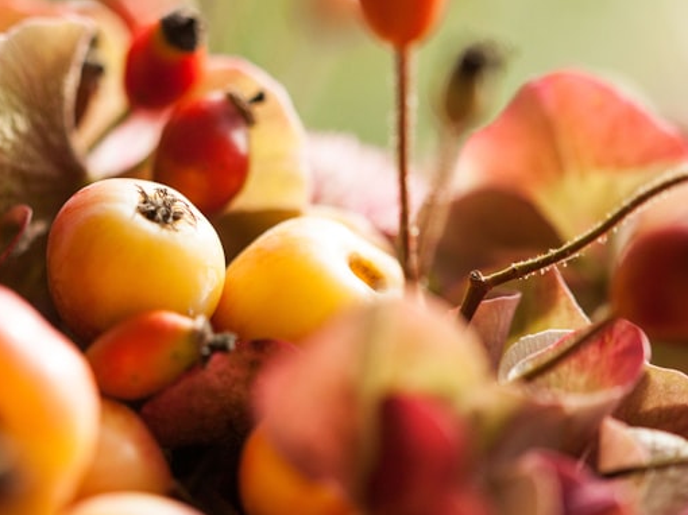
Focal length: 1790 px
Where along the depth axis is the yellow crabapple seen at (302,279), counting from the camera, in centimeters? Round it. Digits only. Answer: 19
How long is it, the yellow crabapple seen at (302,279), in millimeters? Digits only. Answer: 20
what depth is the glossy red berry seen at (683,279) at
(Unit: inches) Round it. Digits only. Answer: 7
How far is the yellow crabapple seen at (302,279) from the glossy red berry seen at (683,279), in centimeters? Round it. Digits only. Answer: 4
